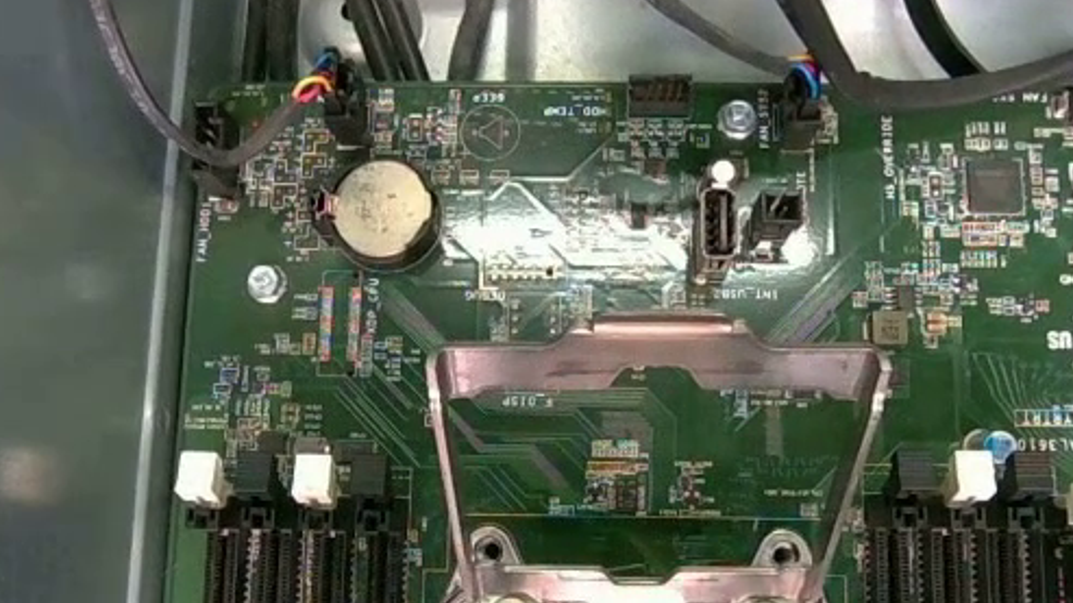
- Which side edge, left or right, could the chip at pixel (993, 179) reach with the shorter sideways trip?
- Right
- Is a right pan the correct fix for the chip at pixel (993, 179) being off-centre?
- Yes
